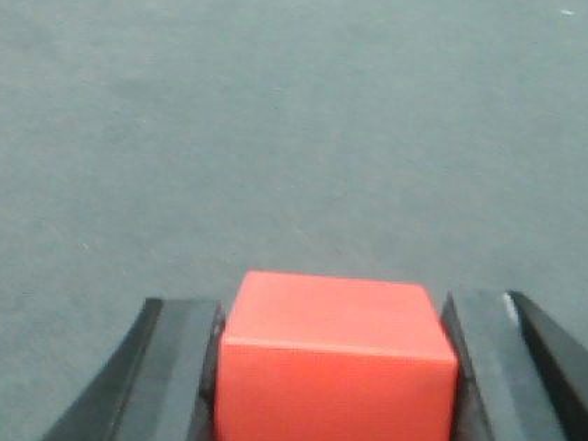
Between the grey carpet at [297, 93] and the magnetic block at [336, 394], the one lying at greater depth is the grey carpet.
Between pixel [242, 312] and pixel [451, 107], the one lying at greater depth is pixel [451, 107].
Between pixel [247, 58] and pixel [181, 237], the one lying at greater depth is pixel [247, 58].
Between pixel [570, 132] and pixel [312, 44], the one lying at greater depth is pixel [312, 44].
From where the picture was taken, pixel [430, 0] is about 76.8 centimetres away.
A straight line from the grey carpet at [297, 93] to the magnetic block at [336, 394] would be 54.2 centimetres long.
